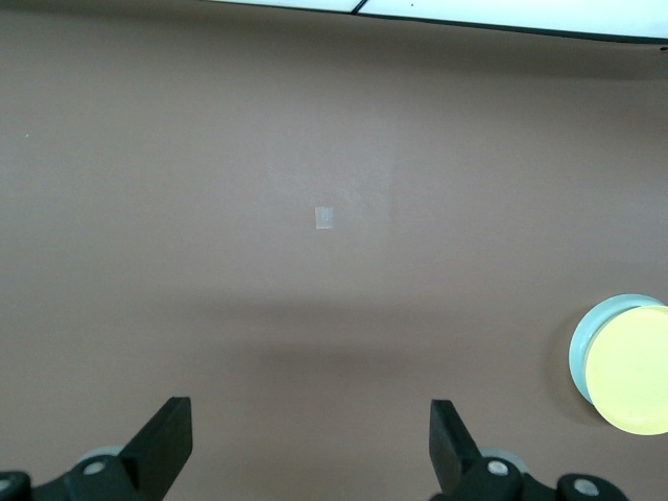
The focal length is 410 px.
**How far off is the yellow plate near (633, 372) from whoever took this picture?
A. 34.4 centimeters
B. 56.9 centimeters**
B

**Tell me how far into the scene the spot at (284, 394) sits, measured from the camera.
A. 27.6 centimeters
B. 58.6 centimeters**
B

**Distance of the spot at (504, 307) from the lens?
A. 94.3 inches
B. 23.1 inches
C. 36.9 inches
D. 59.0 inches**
B

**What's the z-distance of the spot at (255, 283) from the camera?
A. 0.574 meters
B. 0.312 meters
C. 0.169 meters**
A

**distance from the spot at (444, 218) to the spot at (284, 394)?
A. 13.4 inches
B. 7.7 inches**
A

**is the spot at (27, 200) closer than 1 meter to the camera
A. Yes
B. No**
A

